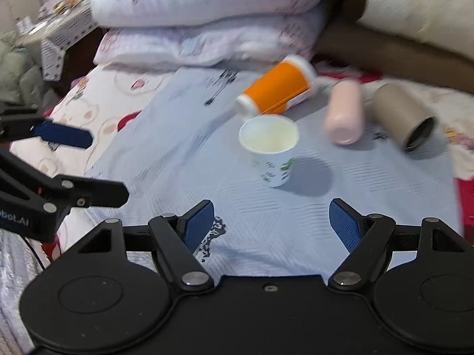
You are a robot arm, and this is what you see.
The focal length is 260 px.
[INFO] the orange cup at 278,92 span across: 7.2 centimeters
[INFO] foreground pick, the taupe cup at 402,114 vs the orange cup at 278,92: The taupe cup
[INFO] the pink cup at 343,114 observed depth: 36.7 centimeters
